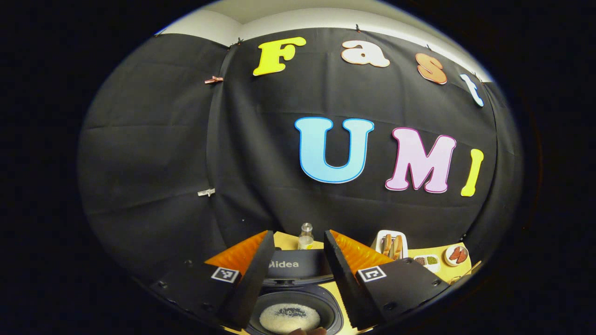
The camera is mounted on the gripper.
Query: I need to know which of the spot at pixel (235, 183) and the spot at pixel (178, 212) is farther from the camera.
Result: The spot at pixel (235, 183) is the farther one.
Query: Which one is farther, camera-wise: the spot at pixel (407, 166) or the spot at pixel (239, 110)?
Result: My answer is the spot at pixel (239, 110).
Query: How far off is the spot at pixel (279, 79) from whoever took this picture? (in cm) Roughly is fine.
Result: 61 cm.
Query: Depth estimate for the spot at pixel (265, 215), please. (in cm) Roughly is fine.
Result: The camera is 79 cm from the spot at pixel (265, 215).
